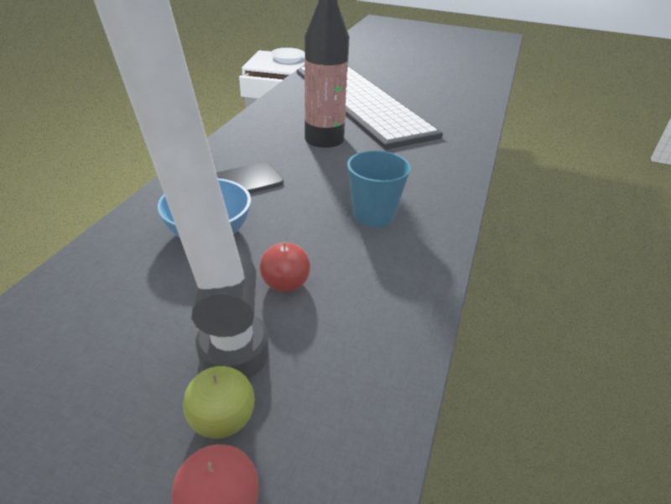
Judging by eye, the keyboard at column 383, row 114 is ninety-nine centimetres from the camera.
Of the spot at column 244, row 417 and the cup at column 375, row 194, the one in front from the camera's view is the spot at column 244, row 417.
Between the spot at column 582, row 190 and the spot at column 180, row 266, the one closer to the camera is the spot at column 180, row 266.
The camera is separated from the spot at column 195, row 441 by forty-four centimetres.
Measured from the camera, the spot at column 516, row 296 is one hundred fifty-four centimetres away.
As the crow flies, the keyboard at column 383, row 114 to the cup at column 375, row 194 is thirty-eight centimetres.
In the real scene, the spot at column 180, row 266 and the spot at column 352, row 102 are separated by fifty-eight centimetres, point to point.
